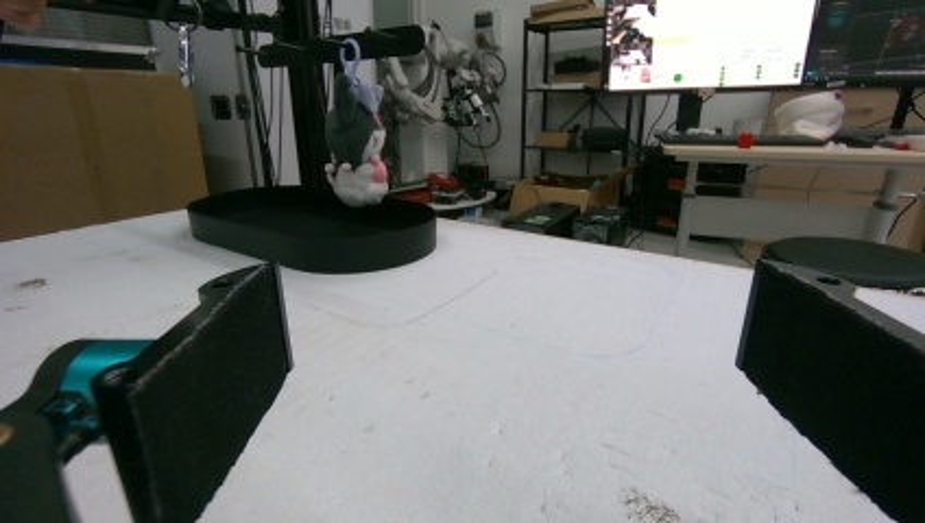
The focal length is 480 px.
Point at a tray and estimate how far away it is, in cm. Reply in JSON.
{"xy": [256, 232], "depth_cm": 41.1}
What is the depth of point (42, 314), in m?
0.318
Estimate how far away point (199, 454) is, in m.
0.063
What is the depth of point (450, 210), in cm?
290.7
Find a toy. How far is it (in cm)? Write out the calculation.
Position in the image: (354, 134)
Edges: (356, 44), (356, 205)
Apparent span = 205 - 44 = 161 px
Physical span ≈ 15.5 cm
Distance = focal length · physical span / apparent span = 480 · 15.5 / 161 = 46.2 cm
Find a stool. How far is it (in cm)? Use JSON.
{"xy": [869, 264], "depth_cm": 92.9}
